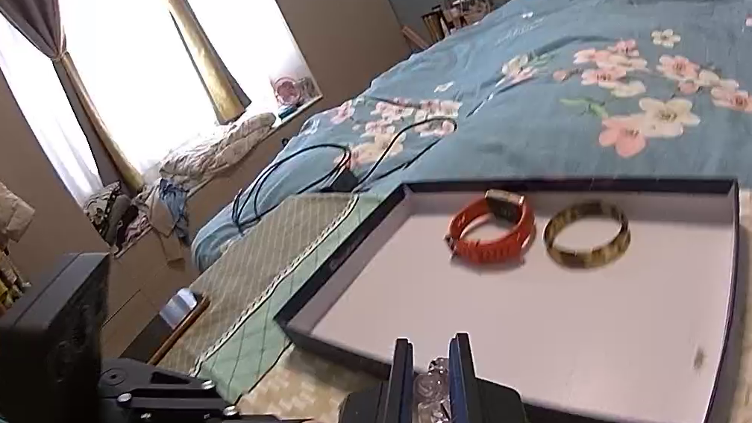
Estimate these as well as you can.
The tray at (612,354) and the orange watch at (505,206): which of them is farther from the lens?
orange watch

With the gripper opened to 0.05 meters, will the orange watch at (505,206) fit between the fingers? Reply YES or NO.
NO

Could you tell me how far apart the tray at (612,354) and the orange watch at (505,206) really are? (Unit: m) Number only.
0.162

